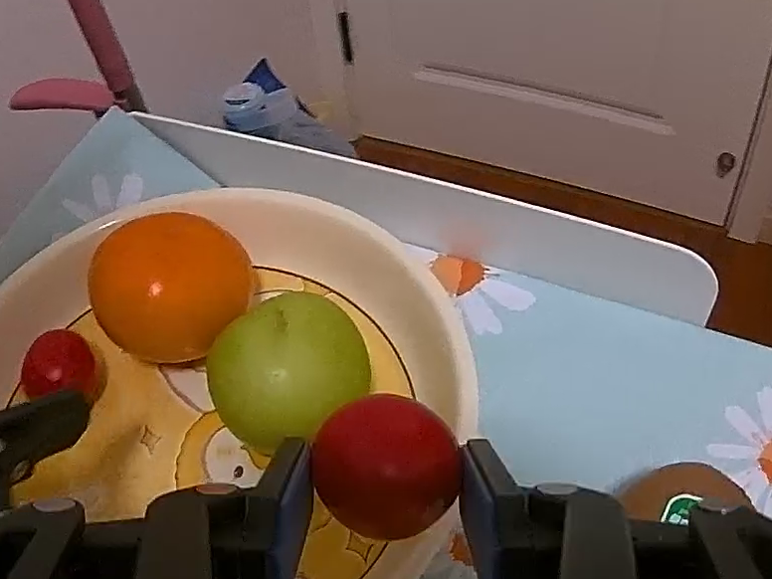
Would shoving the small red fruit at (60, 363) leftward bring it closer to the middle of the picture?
No
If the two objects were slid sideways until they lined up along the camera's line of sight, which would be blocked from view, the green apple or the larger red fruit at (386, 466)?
The green apple
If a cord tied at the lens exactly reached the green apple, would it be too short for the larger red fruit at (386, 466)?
No
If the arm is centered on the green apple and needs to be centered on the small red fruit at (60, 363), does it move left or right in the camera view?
Left
